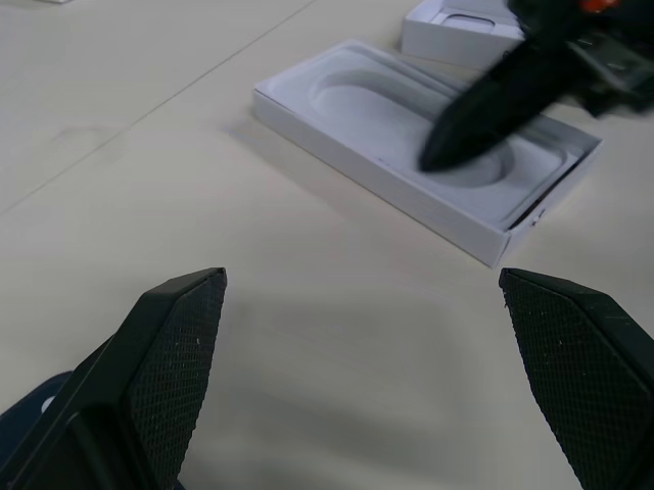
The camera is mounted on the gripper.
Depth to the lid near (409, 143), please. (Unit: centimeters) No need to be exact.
22

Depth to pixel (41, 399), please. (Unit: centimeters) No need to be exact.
14

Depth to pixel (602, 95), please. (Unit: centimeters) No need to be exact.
14

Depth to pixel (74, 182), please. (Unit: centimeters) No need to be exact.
23

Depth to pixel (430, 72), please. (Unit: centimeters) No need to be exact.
24

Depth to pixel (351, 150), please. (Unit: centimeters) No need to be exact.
20

